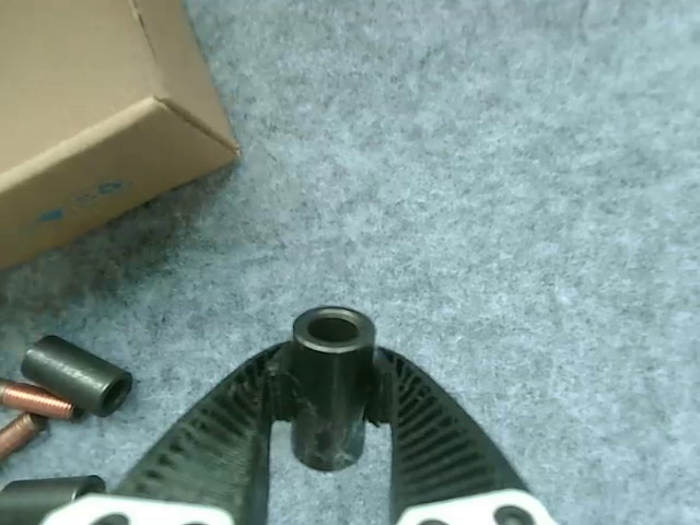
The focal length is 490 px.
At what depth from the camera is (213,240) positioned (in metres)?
0.183

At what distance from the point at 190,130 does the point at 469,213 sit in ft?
0.306

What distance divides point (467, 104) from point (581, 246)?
61 millimetres

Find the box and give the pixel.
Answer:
[89,97]

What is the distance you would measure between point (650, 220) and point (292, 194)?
120 millimetres

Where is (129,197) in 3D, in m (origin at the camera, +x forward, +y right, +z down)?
(0.179, -0.084, -0.024)

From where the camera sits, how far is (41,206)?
0.524ft

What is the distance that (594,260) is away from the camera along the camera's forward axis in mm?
161

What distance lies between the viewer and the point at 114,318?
189mm

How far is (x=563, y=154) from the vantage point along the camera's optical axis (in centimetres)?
16.4

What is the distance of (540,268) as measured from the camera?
163 mm

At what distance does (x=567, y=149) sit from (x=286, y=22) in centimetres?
11.0

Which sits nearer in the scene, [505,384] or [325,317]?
[325,317]

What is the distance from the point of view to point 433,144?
17.1 centimetres

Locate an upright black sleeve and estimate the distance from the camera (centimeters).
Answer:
[325, 410], 11.2 centimeters

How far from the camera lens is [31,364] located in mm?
177

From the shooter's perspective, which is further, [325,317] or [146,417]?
[146,417]

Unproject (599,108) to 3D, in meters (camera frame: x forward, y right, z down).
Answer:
(0.162, 0.078, -0.051)

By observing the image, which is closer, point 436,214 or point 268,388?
point 268,388
